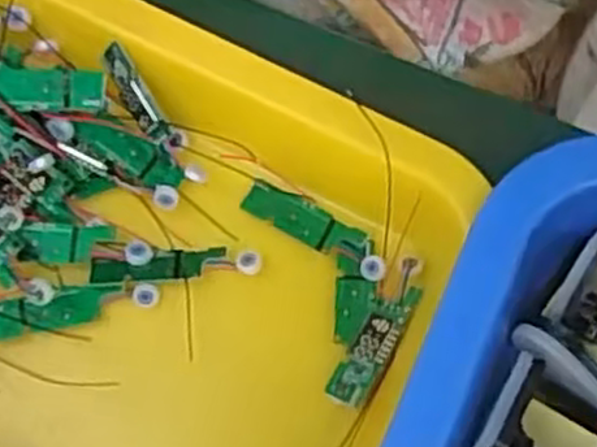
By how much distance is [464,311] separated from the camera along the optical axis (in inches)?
10.11

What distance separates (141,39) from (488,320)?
0.460ft

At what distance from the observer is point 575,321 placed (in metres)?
0.27

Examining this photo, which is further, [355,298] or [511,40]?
[511,40]

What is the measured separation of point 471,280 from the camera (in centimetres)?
25.9

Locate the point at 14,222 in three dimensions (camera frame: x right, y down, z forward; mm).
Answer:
(-87, 0, 290)

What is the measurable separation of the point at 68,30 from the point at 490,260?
15.5 cm

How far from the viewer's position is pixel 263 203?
0.30 meters

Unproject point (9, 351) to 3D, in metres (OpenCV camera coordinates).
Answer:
(-0.089, 0.040, 0.291)

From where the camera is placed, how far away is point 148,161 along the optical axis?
303mm

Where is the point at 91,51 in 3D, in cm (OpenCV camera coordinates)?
(-6.8, -5.7, 30.9)

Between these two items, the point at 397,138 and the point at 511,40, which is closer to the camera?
the point at 397,138

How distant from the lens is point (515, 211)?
26.4 cm

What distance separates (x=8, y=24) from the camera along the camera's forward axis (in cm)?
30.0

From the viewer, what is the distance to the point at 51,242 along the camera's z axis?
0.961 feet

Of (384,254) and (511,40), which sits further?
(511,40)

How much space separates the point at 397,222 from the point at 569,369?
6.8cm

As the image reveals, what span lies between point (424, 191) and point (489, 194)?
20 mm

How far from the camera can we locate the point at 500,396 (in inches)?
10.29

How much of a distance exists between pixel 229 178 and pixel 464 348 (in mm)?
101

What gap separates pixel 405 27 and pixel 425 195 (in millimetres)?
93
